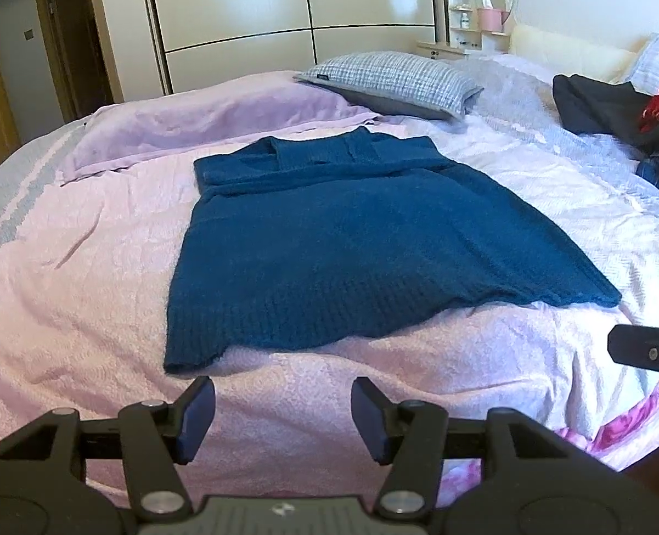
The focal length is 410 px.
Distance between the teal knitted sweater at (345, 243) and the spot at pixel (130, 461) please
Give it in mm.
Straight-line distance, the teal knitted sweater at (345, 243) to the spot at pixel (130, 461): 348mm.
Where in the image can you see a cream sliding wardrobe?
(291, 6)
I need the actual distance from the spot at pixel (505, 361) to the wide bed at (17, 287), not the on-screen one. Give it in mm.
A straight line from the spot at pixel (505, 361) to the wide bed at (17, 287) would be 537mm long.
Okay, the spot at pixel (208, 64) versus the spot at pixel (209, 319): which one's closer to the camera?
Of the spot at pixel (208, 64) and the spot at pixel (209, 319), the camera is closer to the spot at pixel (209, 319).
